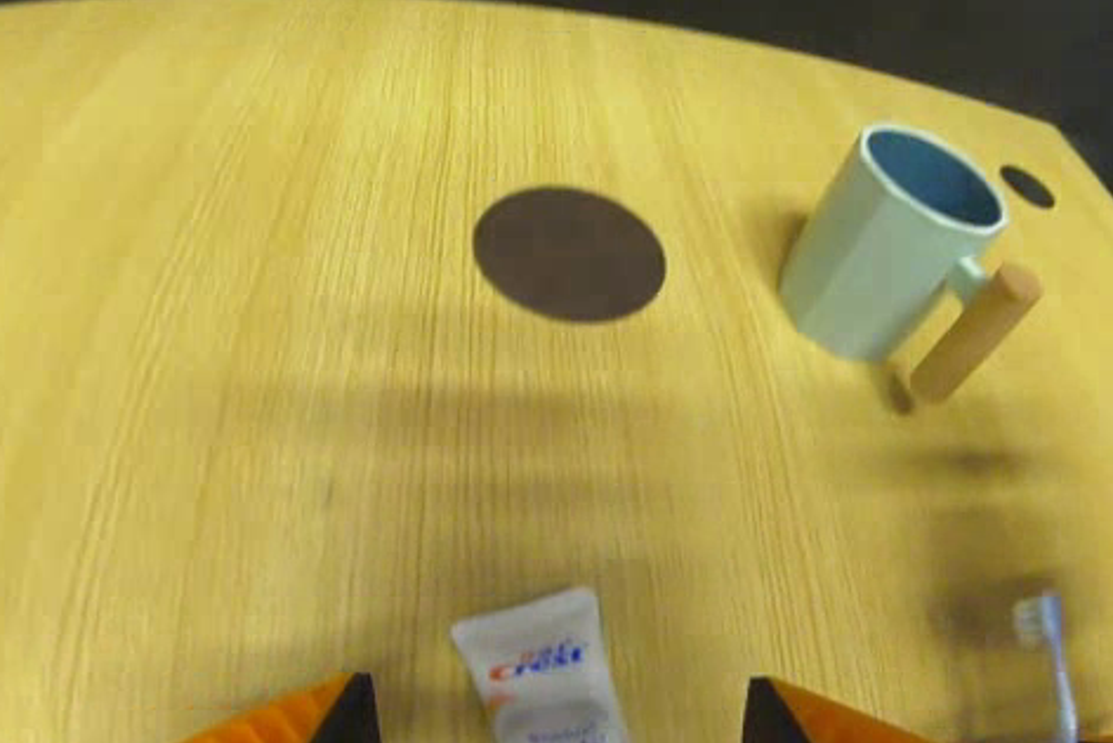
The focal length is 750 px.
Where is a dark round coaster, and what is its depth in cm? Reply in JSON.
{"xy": [564, 248], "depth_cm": 36.7}
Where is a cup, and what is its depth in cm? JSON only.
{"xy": [911, 218], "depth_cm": 28.8}
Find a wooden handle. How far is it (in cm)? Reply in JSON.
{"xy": [984, 324], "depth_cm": 29.1}
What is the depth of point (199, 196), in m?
0.344
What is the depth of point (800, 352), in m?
0.354
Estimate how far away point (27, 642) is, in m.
0.200
